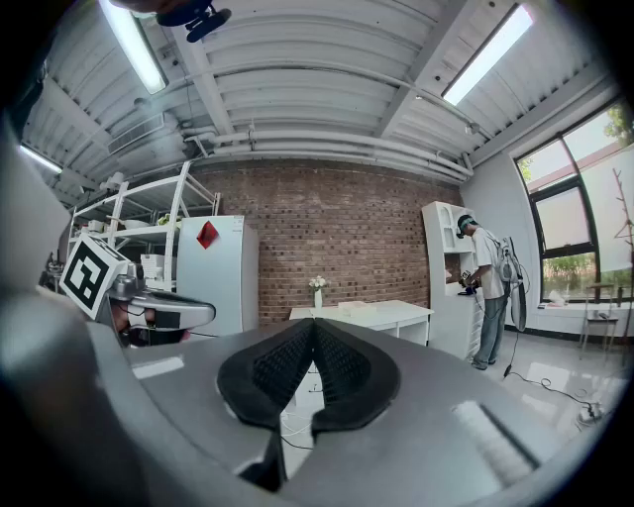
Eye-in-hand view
### From the camera, how far is the desk at 372,315?
Options: 6.3 feet | 3.8 feet
3.8 feet

### If I'm looking through this camera, how far away is the small flower vase at 318,292?
Options: 2.3 feet | 0.5 feet | 4.9 feet | 1.1 feet
4.9 feet

### Tell me if the spot at pixel 251,275 is farther away than the spot at pixel 317,256.
Options: Yes | No
No

### Between the spot at pixel 425,231 and the spot at pixel 294,351, which is further from where the shot was taken?
Options: the spot at pixel 425,231 | the spot at pixel 294,351
the spot at pixel 425,231

### Is the spot at pixel 204,286 or is the spot at pixel 446,297 the farther one from the camera?
Options: the spot at pixel 446,297 | the spot at pixel 204,286
the spot at pixel 446,297

### how far away is the spot at pixel 323,197 from the camera in this shot
Options: 2.7 feet | 1.3 feet | 11.3 feet | 5.6 feet
5.6 feet

